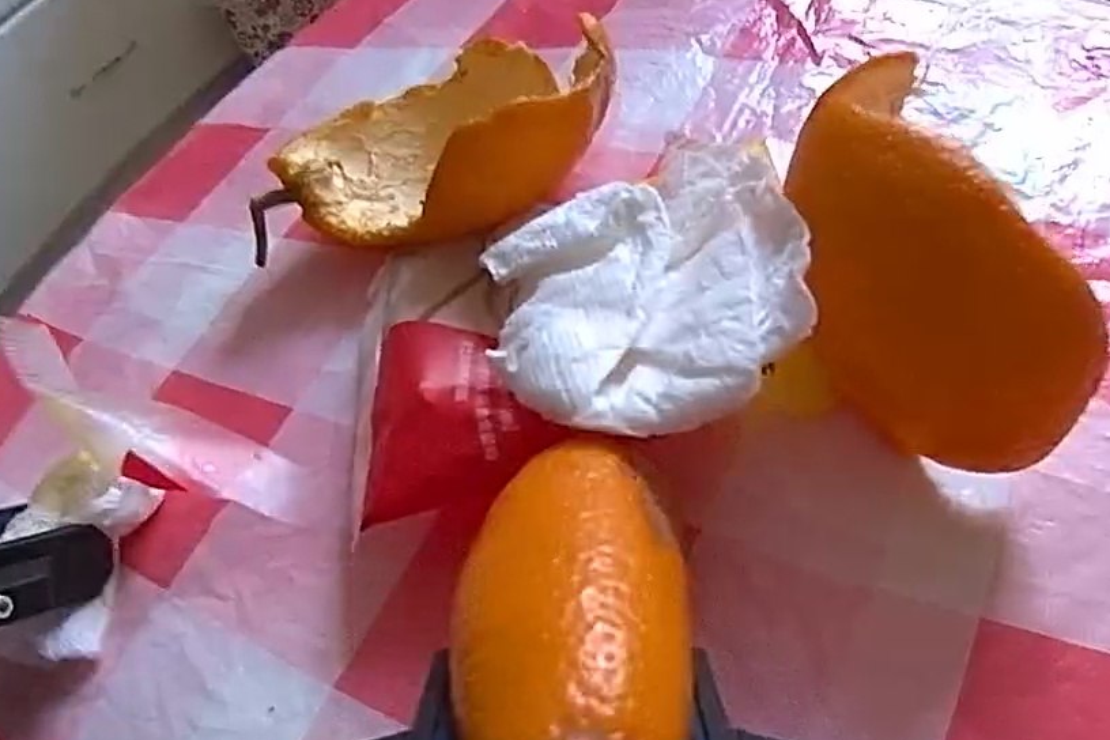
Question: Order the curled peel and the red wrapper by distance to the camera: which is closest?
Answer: The curled peel.

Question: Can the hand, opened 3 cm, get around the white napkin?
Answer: No.

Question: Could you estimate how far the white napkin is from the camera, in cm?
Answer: About 15.2 cm.

